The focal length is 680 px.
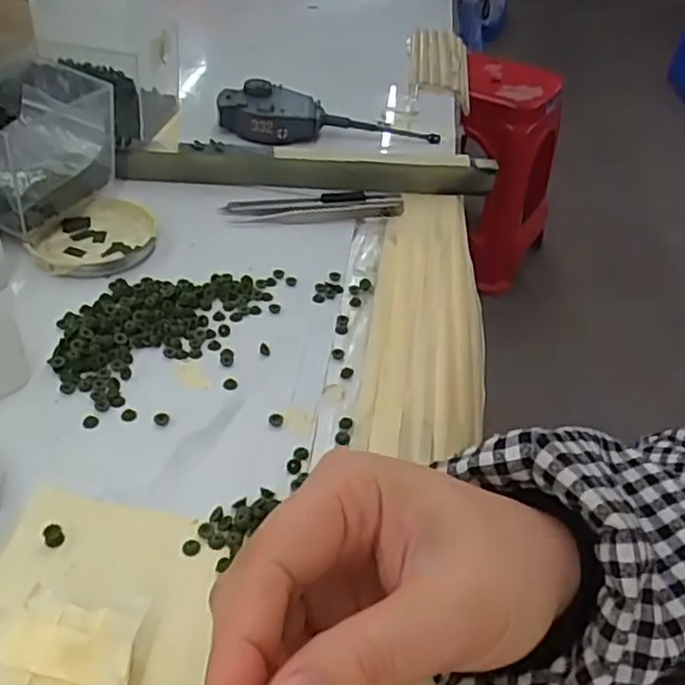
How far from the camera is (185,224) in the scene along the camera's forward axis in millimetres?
454

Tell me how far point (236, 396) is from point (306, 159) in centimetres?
22.3

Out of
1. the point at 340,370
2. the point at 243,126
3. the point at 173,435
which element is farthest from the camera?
the point at 243,126

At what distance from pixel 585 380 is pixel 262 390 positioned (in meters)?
1.467

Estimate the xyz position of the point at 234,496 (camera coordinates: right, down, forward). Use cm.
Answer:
(-4.8, 6.8, 30.0)

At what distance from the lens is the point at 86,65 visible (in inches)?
22.97

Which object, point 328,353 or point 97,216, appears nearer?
point 328,353

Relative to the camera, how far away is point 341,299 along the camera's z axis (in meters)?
0.418

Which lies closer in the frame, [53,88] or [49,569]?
[49,569]

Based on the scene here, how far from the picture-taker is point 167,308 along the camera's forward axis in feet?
1.263

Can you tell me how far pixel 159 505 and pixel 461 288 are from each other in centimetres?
23.4

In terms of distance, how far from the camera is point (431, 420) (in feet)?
1.121

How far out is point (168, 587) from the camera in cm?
26.8

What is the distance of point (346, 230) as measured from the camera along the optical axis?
18.82 inches

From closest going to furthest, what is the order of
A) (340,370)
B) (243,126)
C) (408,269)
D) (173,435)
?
(173,435) → (340,370) → (408,269) → (243,126)

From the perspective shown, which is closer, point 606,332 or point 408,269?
point 408,269

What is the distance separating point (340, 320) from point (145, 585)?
18.5 centimetres

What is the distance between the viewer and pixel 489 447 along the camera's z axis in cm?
24.2

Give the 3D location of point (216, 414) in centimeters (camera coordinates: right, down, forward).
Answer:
(-6.3, 3.6, 33.8)

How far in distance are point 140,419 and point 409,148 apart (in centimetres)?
36.8

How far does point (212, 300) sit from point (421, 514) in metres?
0.241

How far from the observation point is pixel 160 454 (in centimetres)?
31.5

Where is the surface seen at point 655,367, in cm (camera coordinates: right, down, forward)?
(76.4, 6.1, 167.7)
